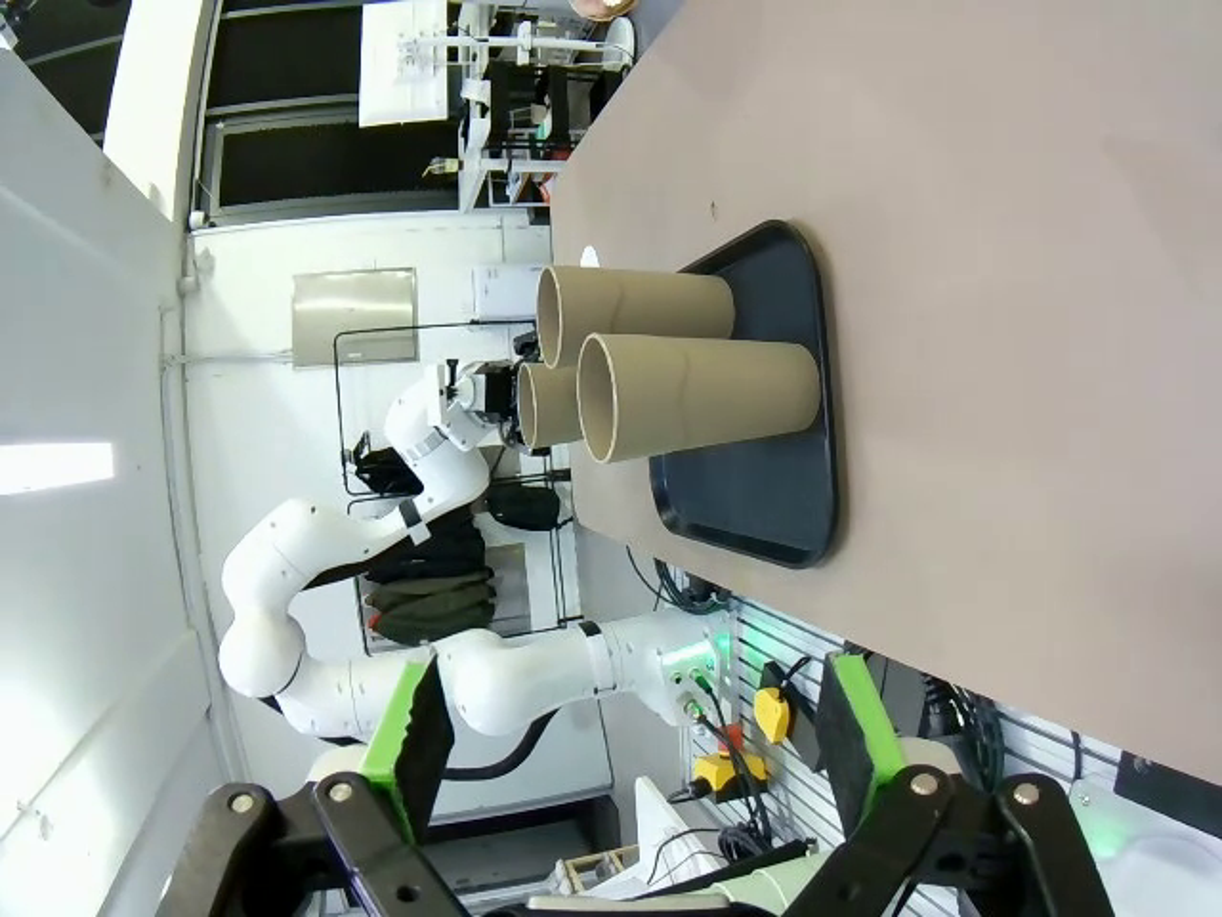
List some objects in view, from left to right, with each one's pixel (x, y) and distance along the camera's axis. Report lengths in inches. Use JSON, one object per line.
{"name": "metal wall panel", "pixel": [350, 318], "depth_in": 153.4}
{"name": "black bag", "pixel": [522, 507], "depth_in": 157.6}
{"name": "beige cup", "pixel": [547, 398], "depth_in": 25.7}
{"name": "beige cup", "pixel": [573, 304], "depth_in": 21.3}
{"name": "beige cup", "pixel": [638, 396], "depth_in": 16.6}
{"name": "yellow plug", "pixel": [715, 770], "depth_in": 35.1}
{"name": "black tray", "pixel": [770, 499], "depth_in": 22.2}
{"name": "yellow plug", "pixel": [772, 713], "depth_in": 32.0}

